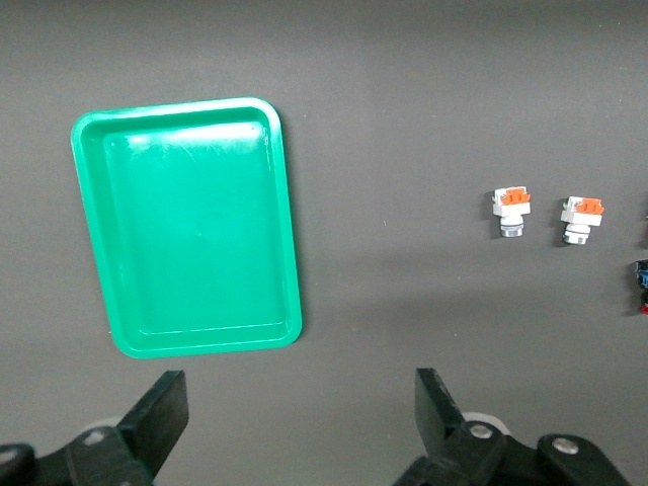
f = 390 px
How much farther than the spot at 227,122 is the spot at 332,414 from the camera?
9 centimeters.

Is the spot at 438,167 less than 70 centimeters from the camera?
Yep.

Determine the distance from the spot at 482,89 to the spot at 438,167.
11 centimeters.

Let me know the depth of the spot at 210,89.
50 centimeters.

